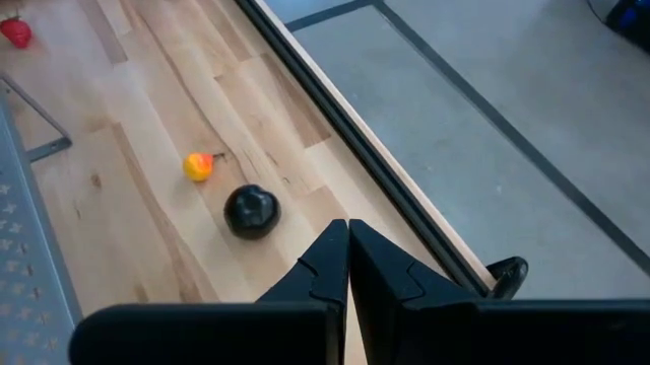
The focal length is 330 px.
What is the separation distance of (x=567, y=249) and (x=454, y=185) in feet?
1.669

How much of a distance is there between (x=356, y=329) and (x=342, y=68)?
151.7cm

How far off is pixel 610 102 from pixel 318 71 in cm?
198.4

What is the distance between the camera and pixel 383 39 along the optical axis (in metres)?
1.791

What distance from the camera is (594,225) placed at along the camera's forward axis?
138.7cm

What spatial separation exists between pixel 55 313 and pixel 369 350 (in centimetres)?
20.3

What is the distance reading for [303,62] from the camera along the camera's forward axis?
0.462 m

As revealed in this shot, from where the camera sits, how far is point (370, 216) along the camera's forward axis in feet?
1.251

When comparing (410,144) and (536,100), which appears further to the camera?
(536,100)

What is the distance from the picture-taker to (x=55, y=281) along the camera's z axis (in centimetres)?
19.9

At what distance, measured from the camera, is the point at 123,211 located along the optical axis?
0.360m

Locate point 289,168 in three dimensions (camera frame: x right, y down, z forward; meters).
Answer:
(-0.040, -0.014, 0.400)

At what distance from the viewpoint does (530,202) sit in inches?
55.62

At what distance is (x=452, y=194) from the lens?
1.393m

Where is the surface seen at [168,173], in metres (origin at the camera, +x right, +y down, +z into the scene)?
(-0.181, -0.007, 0.384)

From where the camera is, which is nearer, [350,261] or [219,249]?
[350,261]

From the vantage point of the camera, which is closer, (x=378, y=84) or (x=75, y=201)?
(x=75, y=201)

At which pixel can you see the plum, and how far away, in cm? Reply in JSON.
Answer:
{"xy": [250, 211], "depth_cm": 32.8}
